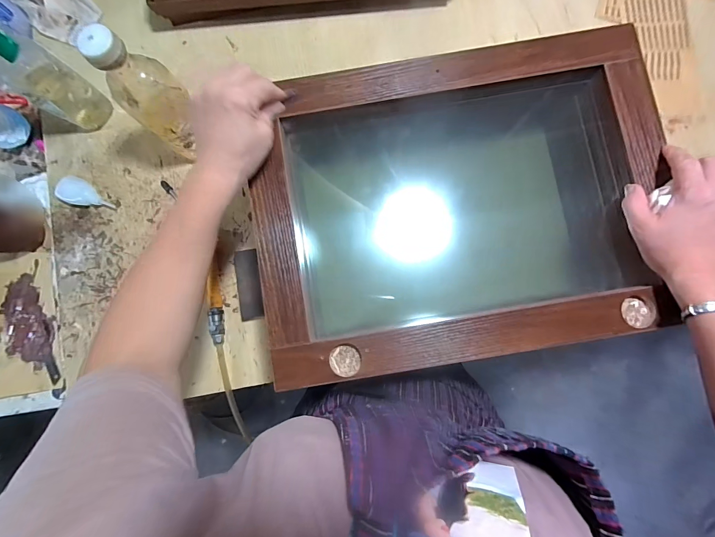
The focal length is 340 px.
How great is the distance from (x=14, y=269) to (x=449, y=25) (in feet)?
2.651

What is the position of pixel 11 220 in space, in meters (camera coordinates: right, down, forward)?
(-0.527, -0.073, 0.513)

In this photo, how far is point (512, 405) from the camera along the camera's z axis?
54.99 inches

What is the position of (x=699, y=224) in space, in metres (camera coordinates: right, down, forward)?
(0.322, -0.042, 0.317)

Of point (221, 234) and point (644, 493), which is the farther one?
point (644, 493)

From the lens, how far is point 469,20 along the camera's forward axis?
56.3cm

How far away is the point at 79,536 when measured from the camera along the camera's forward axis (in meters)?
0.181

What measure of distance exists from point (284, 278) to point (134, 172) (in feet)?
1.199

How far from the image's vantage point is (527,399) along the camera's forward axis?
1392 millimetres

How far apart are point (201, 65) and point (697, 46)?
2.665 ft

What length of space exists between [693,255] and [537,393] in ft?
4.171

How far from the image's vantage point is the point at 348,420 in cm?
28.6

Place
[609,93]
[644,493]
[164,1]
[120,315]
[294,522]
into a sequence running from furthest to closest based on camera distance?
[644,493]
[164,1]
[609,93]
[120,315]
[294,522]

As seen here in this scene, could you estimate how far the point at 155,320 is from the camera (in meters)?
0.303

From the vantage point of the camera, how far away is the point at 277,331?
36.6cm

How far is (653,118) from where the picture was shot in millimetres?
377

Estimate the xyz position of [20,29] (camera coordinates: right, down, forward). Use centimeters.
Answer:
(-55.2, -39.2, 55.3)

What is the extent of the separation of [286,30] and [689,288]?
65.1cm

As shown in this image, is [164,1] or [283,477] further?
[164,1]

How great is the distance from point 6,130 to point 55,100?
175 millimetres

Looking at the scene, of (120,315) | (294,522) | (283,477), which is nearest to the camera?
(294,522)

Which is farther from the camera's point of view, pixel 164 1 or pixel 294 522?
pixel 164 1

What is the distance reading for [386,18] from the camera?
565 millimetres
